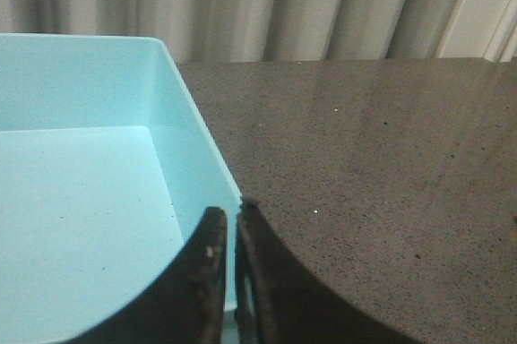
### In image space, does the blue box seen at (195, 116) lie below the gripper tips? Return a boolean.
false

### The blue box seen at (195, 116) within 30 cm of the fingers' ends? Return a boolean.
true

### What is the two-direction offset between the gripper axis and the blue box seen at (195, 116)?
2.2 cm to the left, then 2.6 cm down

